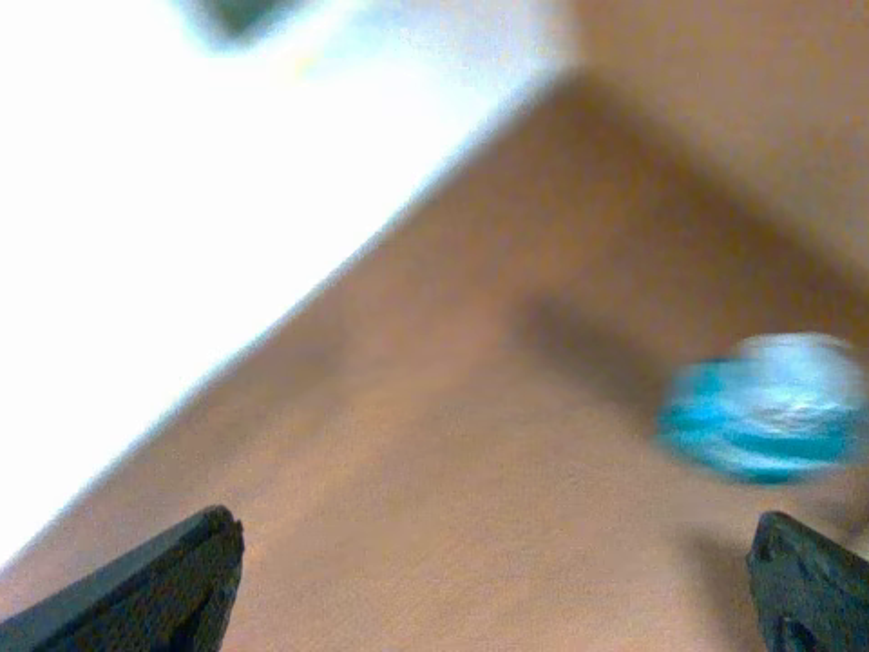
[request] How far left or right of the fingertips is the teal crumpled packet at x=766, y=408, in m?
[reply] 0.151 metres right.
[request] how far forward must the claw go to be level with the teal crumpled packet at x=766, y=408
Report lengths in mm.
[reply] 206 millimetres.
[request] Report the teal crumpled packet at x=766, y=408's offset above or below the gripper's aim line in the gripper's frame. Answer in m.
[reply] 0.106 metres down.
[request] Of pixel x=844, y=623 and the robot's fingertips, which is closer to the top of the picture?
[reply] The robot's fingertips.
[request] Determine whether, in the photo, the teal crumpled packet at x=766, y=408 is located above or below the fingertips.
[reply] Above.
